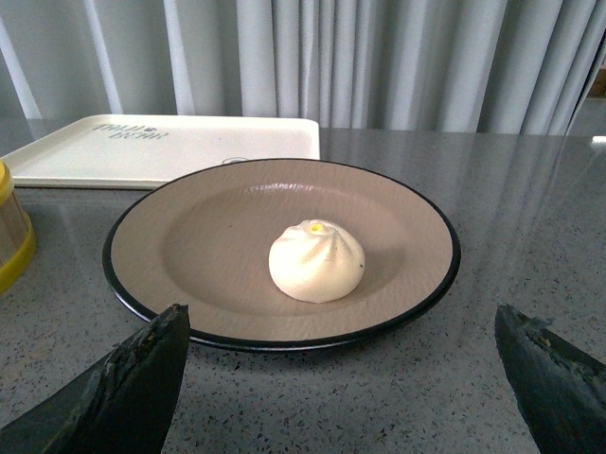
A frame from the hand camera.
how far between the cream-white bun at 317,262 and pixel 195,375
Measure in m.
0.089
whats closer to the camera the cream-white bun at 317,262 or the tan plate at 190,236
cream-white bun
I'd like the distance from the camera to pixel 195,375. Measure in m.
0.201
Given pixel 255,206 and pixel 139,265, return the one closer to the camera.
pixel 139,265
